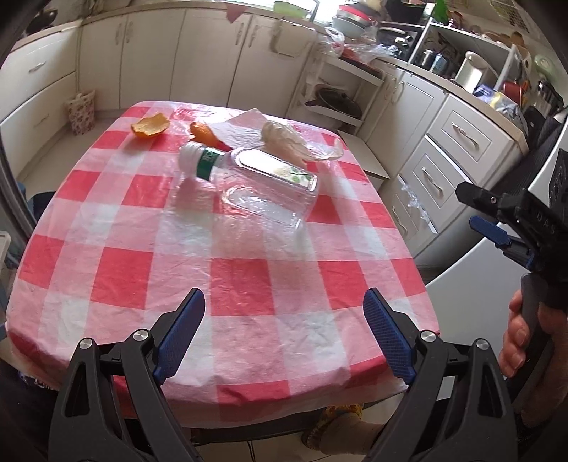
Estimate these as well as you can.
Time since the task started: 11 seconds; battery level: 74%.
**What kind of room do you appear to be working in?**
It looks like a kitchen, with white cabinets and drawers around the room.

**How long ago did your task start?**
11 seconds ago.

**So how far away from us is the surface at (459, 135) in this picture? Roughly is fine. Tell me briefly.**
It's 516 mm away.

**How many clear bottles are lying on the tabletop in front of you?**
There is one clear bottle lying on the tabletop.

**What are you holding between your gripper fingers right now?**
Nothing, the gripper fingers are open and empty.

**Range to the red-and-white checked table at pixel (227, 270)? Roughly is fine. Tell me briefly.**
Looks like 189 mm.

